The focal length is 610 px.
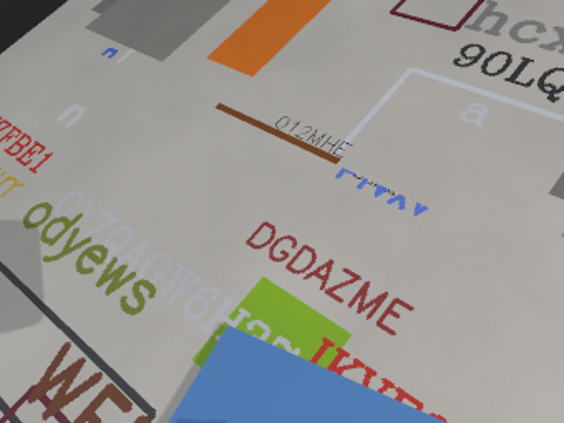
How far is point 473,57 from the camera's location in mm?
280

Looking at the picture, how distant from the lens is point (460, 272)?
0.719 feet

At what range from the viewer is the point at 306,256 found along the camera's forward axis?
243mm

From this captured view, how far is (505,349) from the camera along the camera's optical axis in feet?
0.652

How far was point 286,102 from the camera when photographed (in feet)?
0.983

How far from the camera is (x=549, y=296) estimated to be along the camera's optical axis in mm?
204

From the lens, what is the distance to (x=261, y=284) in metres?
0.242

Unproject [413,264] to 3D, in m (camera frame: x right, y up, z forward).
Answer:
(0.049, -0.020, 0.227)

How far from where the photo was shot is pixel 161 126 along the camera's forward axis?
0.316 meters

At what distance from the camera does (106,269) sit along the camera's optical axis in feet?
0.885

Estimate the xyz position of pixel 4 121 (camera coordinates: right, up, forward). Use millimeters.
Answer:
(-161, 52, 359)

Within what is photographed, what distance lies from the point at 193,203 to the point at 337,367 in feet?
0.346

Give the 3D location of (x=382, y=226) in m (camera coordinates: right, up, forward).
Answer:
(0.040, -0.006, 0.241)
